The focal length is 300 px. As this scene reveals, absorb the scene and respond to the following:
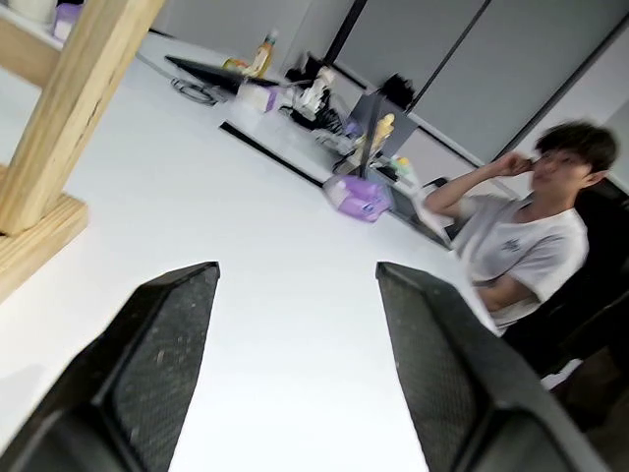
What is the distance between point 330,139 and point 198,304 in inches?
43.64

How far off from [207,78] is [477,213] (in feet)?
3.06

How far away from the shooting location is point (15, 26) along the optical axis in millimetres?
155

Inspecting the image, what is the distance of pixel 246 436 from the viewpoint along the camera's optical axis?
0.20 m

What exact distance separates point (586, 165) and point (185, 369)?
113.8cm

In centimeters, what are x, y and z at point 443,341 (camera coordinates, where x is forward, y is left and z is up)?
(6.0, -2.7, -1.8)

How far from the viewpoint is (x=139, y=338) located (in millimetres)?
58

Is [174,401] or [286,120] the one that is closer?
[174,401]

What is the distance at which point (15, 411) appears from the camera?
0.15 m

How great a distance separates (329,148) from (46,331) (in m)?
0.94

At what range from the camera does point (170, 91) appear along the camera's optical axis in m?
0.61

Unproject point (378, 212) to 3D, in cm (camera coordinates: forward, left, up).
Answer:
(63.9, -15.3, 8.6)

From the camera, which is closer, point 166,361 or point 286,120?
point 166,361

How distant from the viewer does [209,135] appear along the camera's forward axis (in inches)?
21.65

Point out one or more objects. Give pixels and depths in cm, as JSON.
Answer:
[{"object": "leg", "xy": [69, 108], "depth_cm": 15.4}]

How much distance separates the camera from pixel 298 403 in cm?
23.5

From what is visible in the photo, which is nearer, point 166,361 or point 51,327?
point 166,361

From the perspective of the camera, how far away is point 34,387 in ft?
0.53
